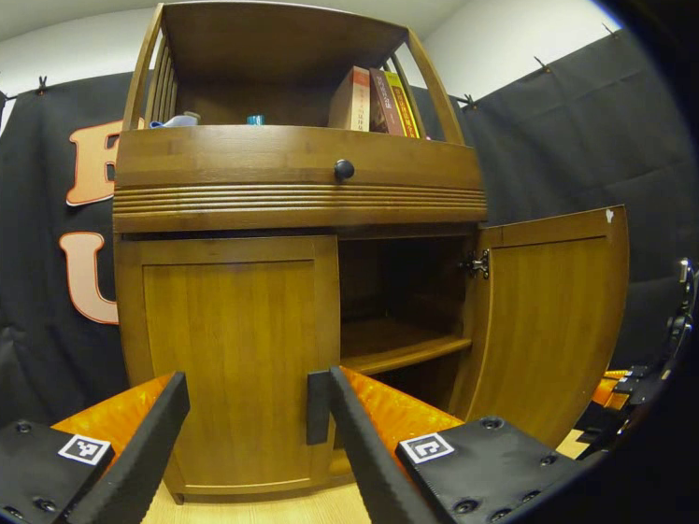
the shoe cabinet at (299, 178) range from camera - 34.8 cm
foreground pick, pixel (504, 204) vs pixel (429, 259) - Pixel (429, 259)
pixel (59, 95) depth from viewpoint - 51.3 cm
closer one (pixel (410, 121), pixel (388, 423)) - Pixel (388, 423)
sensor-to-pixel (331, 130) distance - 37.3 cm
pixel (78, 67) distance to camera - 78.8 cm
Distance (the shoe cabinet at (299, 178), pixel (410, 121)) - 40.8 cm
